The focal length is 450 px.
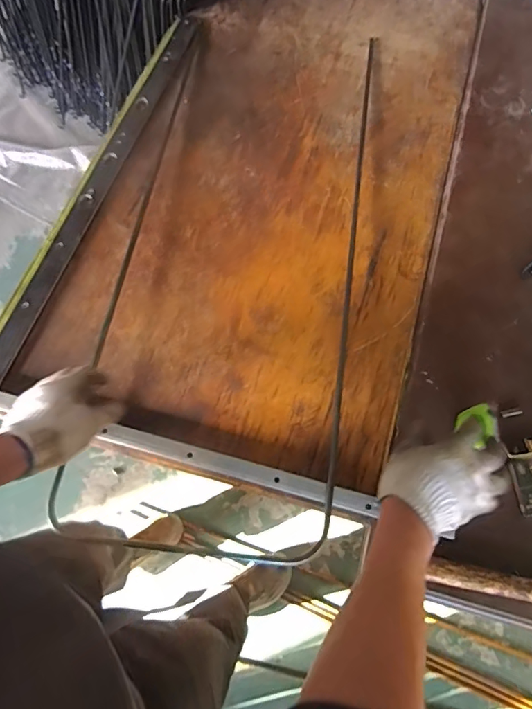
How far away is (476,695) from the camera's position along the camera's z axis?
1172 mm

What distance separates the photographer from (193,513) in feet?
4.553

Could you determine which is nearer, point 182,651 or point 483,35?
point 182,651

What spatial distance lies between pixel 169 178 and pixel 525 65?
791 millimetres

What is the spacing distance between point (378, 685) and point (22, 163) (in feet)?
6.868

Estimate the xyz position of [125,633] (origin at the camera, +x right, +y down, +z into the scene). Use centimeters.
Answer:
(-18.8, 38.3, 67.3)

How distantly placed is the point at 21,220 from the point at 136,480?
1.082 m

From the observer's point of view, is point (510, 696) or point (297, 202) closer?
point (297, 202)

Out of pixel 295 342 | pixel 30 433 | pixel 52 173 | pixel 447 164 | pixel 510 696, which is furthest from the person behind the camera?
pixel 52 173

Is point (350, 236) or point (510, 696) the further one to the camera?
point (510, 696)

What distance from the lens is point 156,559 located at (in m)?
1.363

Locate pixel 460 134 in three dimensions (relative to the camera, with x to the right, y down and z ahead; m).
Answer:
(0.392, -0.443, 0.837)

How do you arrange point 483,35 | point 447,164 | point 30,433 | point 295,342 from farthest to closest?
point 483,35, point 447,164, point 295,342, point 30,433

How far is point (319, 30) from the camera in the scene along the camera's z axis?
37.76 inches

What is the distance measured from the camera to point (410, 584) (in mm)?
413

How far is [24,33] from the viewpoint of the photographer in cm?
178.9

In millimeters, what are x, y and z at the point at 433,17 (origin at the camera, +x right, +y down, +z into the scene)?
(383, -765, 939)

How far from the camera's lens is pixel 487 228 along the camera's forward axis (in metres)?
0.765

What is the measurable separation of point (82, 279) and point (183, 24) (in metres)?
0.629

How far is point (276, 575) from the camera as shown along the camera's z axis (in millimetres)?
1273

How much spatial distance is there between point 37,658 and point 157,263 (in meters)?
0.608

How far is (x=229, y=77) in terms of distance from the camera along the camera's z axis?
0.946 metres

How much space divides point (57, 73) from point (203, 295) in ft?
4.939
